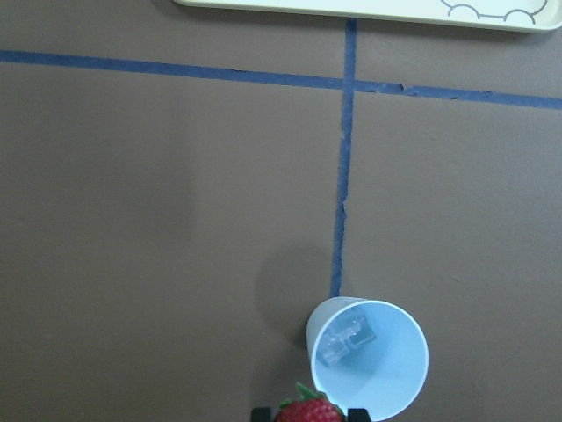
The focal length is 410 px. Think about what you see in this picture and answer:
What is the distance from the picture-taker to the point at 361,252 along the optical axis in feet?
1.153

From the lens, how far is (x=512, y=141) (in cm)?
36.9

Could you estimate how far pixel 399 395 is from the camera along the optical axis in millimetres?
275

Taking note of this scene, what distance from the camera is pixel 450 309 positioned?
14.04 inches

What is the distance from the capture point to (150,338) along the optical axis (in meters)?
0.332

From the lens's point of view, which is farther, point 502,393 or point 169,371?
point 502,393

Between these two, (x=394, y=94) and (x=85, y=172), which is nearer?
(x=85, y=172)

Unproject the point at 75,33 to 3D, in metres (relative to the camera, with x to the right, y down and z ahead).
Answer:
(-0.170, -0.148, 0.336)

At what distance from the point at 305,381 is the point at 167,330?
122 mm

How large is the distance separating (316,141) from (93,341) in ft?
0.808

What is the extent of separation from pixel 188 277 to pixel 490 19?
35.4 centimetres

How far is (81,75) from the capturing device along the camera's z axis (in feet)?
1.101

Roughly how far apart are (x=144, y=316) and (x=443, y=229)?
0.264 metres

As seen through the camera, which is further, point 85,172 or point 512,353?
point 512,353

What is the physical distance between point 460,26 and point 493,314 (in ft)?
0.851

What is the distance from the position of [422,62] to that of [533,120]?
0.379 feet

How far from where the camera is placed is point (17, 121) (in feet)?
1.080

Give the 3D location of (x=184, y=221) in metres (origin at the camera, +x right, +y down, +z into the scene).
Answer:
(-0.080, 0.007, 0.339)

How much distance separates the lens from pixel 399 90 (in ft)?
1.184

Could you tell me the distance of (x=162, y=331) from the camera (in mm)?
333

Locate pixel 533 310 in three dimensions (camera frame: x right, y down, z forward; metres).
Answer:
(0.225, 0.087, 0.364)
